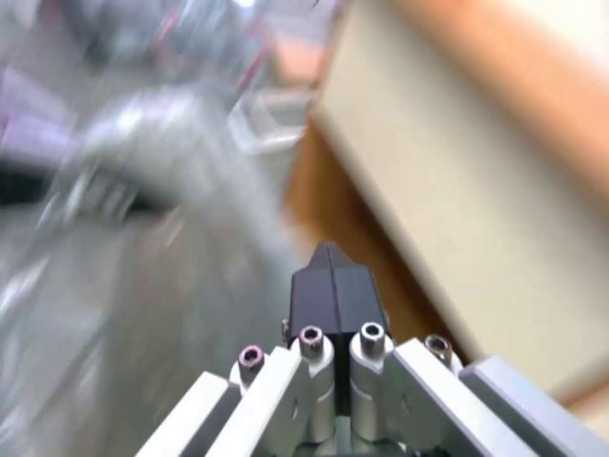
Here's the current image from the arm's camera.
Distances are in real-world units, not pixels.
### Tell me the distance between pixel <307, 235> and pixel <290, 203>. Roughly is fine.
0.06 metres.

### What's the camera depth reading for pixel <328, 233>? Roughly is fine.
0.64 metres.

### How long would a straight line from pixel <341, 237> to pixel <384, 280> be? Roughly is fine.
0.11 metres.

